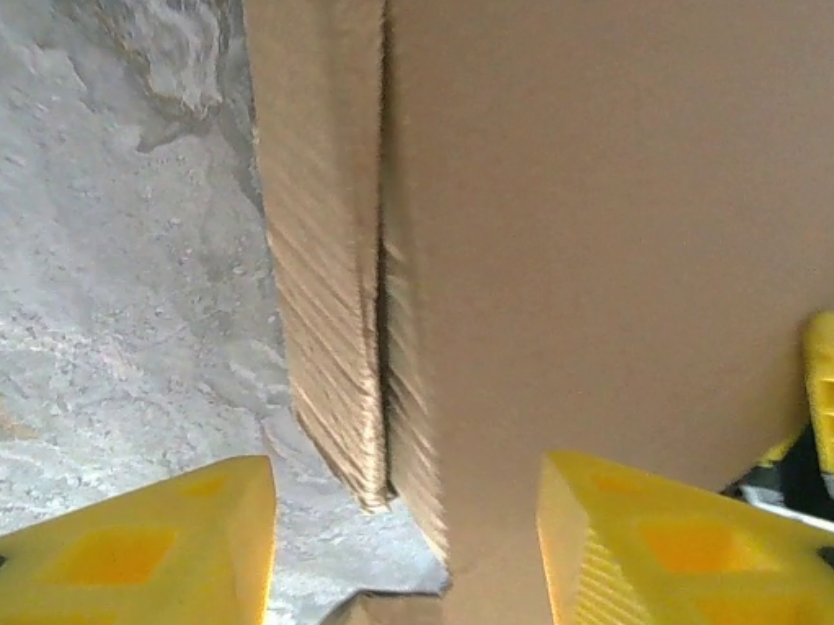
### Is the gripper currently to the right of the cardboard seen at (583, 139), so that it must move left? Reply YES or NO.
NO

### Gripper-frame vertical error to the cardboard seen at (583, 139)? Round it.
up: 0.03 meters

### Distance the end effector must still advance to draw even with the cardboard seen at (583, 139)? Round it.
0.08 meters

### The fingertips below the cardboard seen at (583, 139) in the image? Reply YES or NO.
YES

